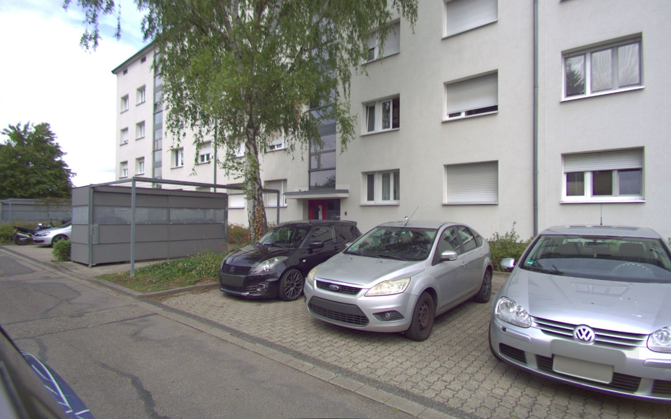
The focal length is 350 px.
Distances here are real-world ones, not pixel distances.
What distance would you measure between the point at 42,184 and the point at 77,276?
20.5m

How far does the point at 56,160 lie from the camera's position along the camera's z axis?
24.8 metres

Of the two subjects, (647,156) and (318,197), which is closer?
(647,156)

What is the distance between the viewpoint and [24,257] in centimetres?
1324

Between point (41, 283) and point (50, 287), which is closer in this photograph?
point (50, 287)

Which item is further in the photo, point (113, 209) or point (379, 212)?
point (379, 212)

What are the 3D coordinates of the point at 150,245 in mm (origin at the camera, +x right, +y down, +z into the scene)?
(-5680, 1147, 10989)

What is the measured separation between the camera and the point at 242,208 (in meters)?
19.2

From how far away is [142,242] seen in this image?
10.9m

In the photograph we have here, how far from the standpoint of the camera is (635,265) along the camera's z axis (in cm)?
441

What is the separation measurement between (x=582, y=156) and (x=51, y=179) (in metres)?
30.4

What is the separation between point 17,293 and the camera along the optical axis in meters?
6.73

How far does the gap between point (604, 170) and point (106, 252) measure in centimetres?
1407

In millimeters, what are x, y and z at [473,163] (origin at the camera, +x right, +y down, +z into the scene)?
(4647, -1404, 11364)

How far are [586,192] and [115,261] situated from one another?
44.4ft

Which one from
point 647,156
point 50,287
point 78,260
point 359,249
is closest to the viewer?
point 359,249

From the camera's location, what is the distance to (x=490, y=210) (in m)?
10.8

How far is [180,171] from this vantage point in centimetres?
2330

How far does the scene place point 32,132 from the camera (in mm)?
24880

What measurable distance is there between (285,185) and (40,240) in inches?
472

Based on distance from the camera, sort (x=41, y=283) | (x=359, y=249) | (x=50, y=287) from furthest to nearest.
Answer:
(x=41, y=283) → (x=50, y=287) → (x=359, y=249)

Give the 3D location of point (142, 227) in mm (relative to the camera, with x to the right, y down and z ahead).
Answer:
(-5893, 587, 10920)

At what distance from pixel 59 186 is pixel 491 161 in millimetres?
28383
